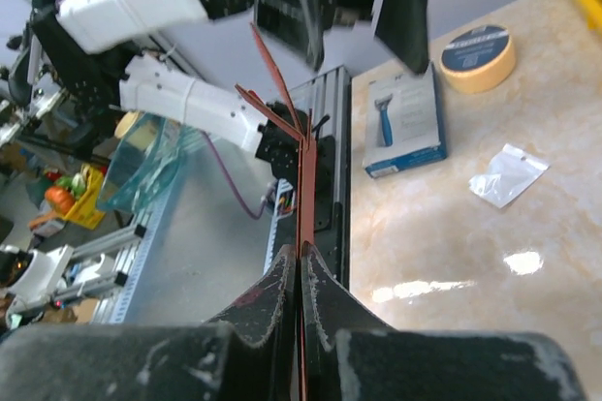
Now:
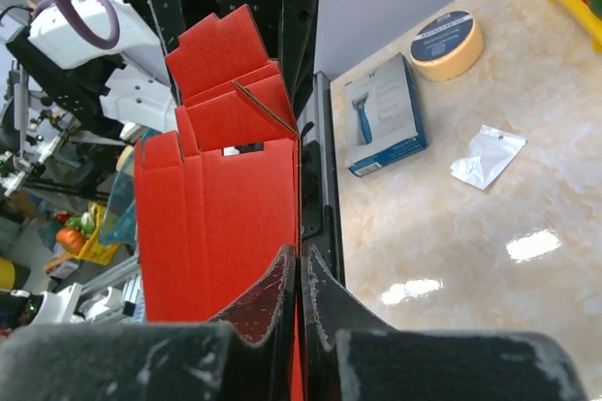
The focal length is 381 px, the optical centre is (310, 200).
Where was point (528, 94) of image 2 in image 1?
[556, 119]
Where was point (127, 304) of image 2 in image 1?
[119, 274]
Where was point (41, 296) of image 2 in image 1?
[30, 255]
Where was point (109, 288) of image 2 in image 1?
[101, 255]
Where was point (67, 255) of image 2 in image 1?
[53, 214]
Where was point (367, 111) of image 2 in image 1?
[390, 114]
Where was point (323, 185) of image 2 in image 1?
[335, 181]
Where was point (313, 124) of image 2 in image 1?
[330, 118]
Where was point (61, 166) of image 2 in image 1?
[58, 123]
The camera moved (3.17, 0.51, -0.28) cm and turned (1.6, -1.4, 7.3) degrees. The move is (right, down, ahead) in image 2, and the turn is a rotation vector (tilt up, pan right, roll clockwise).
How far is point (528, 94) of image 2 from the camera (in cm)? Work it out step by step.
In image 1: (556, 119)
Lens distortion: small
Without the rotation = (556, 119) rotated by (-1.6, 1.4, -7.3) degrees = (556, 97)
Shift in x = 556 - 528 = 28 px
Pixels from centre = 556 - 310 = 246 px
Depth = (focal length × move right - pixels from centre × move ahead) / shift = (381 × 3.17 - 246 × (-0.28)) / 28 = (1207.77 - (-68.88)) / 28 = 1276.65 / 28 = 45.6 cm
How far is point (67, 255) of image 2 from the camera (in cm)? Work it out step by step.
In image 1: (53, 214)
Lens distortion: small
Without the rotation = (53, 214) rotated by (-1.6, 1.4, -7.3) degrees = (70, 256)
Shift in x = 70 - 67 = 3 px, too small to triangulate
Depth ≈ 346.4 cm
